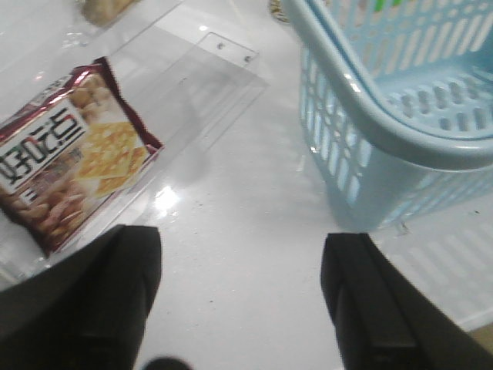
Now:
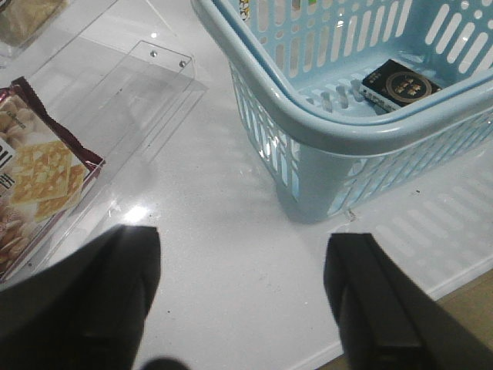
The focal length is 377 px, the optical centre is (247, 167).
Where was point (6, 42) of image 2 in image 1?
[91, 22]
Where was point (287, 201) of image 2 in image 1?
[339, 207]
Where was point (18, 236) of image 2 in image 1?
[78, 210]
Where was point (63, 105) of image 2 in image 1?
[129, 88]
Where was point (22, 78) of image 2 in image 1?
[104, 58]
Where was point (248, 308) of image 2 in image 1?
[290, 309]
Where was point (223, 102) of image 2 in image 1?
[282, 100]
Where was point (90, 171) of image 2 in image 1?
[150, 154]
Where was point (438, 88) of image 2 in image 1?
out of view
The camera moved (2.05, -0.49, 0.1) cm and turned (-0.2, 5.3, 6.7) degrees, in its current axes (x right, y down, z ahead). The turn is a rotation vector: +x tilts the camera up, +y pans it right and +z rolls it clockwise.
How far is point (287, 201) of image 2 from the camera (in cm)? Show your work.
Match in image 1: (339, 207)
Lens distortion: small
With the camera's turn undone = (339, 207) rotated by (0.2, -5.3, -6.7) degrees = (307, 196)
Shift in x = 307 - 287 = 20 px
Pixels from centre = 307 - 247 = 60 px
Depth = (focal length · move right - pixels from centre · move ahead) / shift = (377 · 2.05 - 60 · 0.1) / 20 = (772.85 - 6) / 20 = 766.85 / 20 = 38.3 cm
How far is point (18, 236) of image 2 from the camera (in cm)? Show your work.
Match in image 1: (78, 210)
Lens distortion: small
With the camera's turn undone = (78, 210) rotated by (0.2, -5.3, -6.7) degrees = (41, 233)
Shift in x = 41 - 18 = 23 px
Pixels from centre = 41 - 247 = -206 px
Depth = (focal length · move right - pixels from centre · move ahead) / shift = (377 · 2.05 - (-206) · 0.1) / 23 = (772.85 - (-20.6)) / 23 = 793.45 / 23 = 34.5 cm
